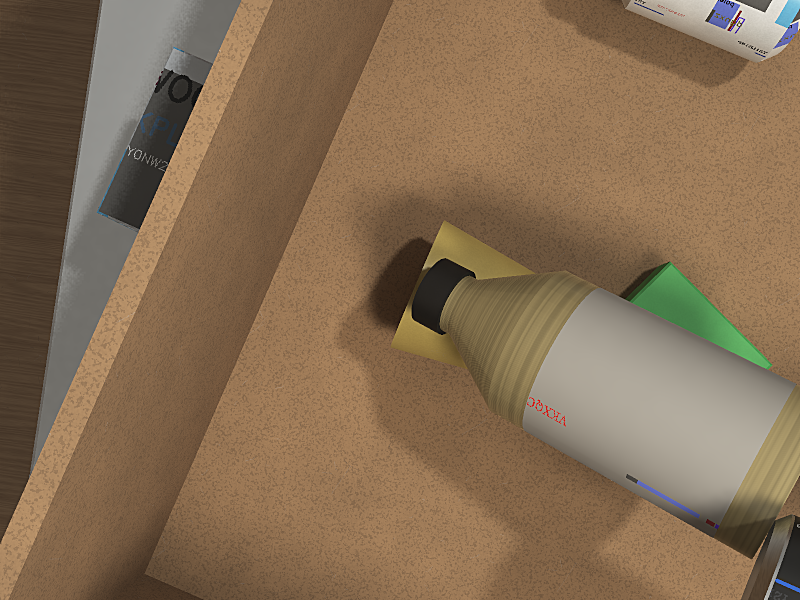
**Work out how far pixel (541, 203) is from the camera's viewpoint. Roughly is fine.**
Roughly 51 centimetres.

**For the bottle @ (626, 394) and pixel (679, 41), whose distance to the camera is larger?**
Pixel (679, 41), by depth.

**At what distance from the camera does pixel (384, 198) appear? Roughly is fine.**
I'd say 51 centimetres.

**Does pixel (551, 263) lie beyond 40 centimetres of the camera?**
yes

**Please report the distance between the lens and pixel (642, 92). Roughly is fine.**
Close to 52 centimetres.

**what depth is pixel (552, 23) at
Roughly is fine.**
Maybe 52 centimetres.

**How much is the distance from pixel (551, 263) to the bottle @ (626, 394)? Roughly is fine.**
Best guess: 15 centimetres.

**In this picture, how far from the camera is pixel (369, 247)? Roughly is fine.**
About 51 centimetres from the camera.

